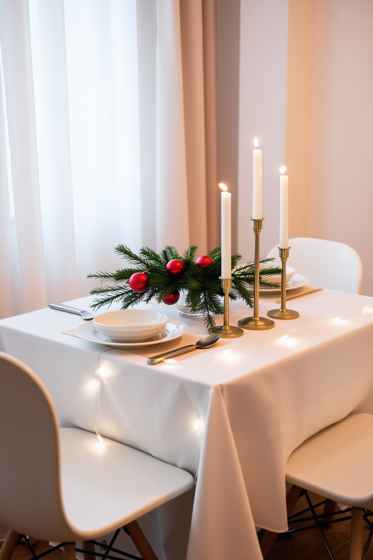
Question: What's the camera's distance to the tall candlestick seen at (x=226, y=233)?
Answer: Approximately 1.94 m

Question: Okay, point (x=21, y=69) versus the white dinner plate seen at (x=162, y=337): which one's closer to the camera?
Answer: The white dinner plate seen at (x=162, y=337)

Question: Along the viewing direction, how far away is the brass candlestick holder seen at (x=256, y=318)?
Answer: Approximately 2.10 m

